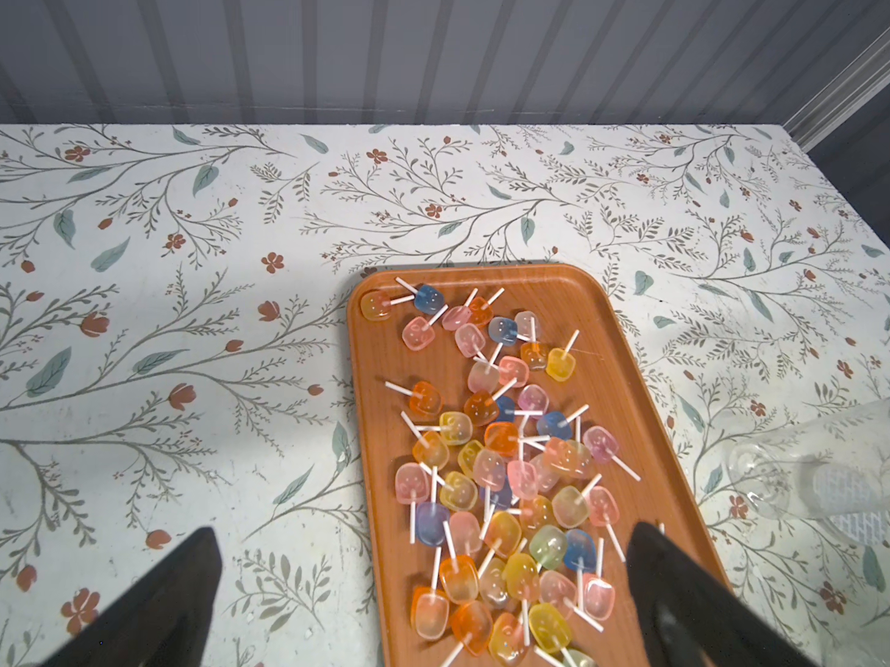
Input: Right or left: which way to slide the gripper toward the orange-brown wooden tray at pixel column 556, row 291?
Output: right
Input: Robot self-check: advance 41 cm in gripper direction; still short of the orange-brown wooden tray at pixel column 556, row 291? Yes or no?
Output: no
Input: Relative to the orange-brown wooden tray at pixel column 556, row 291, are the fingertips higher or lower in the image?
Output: lower
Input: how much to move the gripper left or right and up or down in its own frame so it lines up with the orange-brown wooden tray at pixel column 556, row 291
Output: 11.7 cm right; 5.6 cm down
